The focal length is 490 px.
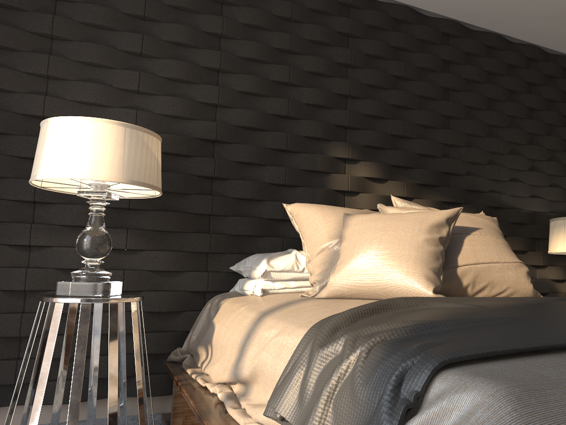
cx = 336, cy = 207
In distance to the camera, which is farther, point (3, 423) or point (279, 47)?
point (279, 47)

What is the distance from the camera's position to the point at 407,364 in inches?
34.0

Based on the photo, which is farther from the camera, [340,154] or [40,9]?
[340,154]

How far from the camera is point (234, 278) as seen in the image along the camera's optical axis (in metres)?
2.59

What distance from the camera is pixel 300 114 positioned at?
2.84 metres

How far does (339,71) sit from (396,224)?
1.47 meters

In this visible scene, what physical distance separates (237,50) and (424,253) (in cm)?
166

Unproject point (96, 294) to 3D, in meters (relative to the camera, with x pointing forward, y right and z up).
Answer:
(1.76, -0.87, -0.31)

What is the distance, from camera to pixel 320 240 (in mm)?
2154

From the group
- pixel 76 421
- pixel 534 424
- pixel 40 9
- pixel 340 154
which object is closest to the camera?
pixel 534 424

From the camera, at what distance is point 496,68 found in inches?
140

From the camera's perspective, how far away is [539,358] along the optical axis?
873 mm

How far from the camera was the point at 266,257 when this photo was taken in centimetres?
223

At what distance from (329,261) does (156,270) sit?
939mm

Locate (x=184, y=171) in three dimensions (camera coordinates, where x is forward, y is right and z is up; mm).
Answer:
(2534, -793, 187)

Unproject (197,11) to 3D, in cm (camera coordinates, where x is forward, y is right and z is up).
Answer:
(264, -76, 106)

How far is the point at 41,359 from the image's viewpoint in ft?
6.12

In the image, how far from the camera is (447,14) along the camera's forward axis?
3.37m

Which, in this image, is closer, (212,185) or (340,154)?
(212,185)

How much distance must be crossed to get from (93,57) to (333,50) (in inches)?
52.9

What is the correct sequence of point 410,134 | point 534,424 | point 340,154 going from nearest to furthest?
point 534,424, point 340,154, point 410,134

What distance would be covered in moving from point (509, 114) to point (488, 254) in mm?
1939

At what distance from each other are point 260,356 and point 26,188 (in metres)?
1.46
